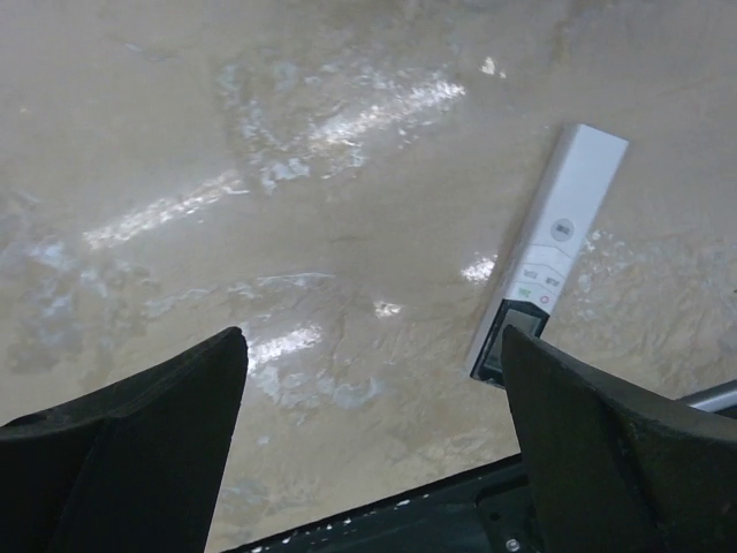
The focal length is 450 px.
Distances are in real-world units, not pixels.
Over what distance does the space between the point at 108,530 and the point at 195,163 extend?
0.234m

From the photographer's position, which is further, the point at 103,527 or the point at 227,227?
the point at 227,227

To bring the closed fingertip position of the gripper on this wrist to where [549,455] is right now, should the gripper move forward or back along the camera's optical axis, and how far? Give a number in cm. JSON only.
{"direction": "back", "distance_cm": 4.3}

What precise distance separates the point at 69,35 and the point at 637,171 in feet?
1.099

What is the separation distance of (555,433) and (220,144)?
240mm

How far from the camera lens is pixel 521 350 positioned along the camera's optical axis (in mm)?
128

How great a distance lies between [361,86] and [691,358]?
26.2 centimetres

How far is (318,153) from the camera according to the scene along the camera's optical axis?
0.265m

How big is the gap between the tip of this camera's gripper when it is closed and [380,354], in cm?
14.3

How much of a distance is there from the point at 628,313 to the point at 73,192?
35.0cm

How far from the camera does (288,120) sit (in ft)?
0.857

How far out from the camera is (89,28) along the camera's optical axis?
255mm

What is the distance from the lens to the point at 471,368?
277 mm

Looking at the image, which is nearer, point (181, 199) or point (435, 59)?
point (435, 59)

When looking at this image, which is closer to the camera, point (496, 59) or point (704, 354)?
point (496, 59)

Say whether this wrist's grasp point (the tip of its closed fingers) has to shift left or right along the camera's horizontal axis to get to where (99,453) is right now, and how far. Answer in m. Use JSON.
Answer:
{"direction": "left", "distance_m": 0.042}

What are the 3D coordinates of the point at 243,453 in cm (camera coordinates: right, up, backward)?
(-9.2, -11.7, -31.0)

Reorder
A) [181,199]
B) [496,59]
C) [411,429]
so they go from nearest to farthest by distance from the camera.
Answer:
[496,59] → [181,199] → [411,429]

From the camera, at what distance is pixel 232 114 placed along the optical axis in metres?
0.262

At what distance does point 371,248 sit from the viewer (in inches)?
10.85

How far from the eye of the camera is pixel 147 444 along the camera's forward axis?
0.085m

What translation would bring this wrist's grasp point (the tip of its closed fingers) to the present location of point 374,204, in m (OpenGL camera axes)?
(0.000, 0.065, -0.120)

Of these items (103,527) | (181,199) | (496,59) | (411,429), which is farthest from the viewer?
(411,429)

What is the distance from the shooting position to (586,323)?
28.0 centimetres

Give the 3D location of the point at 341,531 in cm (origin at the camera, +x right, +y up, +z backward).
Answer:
(-2.5, -17.4, -31.6)

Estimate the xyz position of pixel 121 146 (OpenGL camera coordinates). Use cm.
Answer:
(-15.4, 8.2, -26.9)
